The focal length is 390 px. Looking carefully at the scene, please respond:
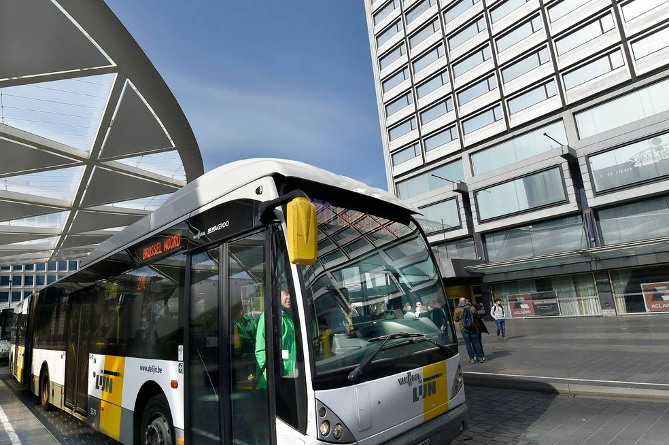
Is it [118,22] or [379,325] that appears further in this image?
[118,22]

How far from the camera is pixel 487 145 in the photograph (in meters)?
32.2

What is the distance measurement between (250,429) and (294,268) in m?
1.43

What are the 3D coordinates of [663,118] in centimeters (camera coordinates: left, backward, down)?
(-1841, -2399, -572)

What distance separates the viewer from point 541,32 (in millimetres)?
29883

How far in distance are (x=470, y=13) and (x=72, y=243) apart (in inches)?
1428

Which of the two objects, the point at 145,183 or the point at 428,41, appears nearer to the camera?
the point at 145,183

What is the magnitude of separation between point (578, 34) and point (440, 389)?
32.1 m

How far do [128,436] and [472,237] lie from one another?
102ft

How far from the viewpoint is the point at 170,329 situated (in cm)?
413

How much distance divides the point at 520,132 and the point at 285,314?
31.7 meters

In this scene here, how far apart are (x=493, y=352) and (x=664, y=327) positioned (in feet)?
29.0

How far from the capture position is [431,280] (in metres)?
4.38

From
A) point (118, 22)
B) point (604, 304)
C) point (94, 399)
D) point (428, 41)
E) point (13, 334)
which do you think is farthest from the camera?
point (428, 41)

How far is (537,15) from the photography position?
30347 mm

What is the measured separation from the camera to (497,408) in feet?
21.2

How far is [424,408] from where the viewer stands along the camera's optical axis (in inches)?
139

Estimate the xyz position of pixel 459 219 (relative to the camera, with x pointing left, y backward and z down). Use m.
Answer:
(-10.23, -33.09, -0.14)

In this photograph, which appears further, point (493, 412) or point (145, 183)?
point (145, 183)

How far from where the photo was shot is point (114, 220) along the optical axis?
2142 centimetres

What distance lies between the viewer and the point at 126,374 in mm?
4758

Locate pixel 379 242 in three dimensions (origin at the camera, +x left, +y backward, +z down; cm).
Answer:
(-45, -399, 22)

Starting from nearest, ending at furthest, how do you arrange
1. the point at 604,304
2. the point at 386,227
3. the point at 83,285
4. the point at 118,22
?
the point at 386,227 < the point at 83,285 < the point at 118,22 < the point at 604,304
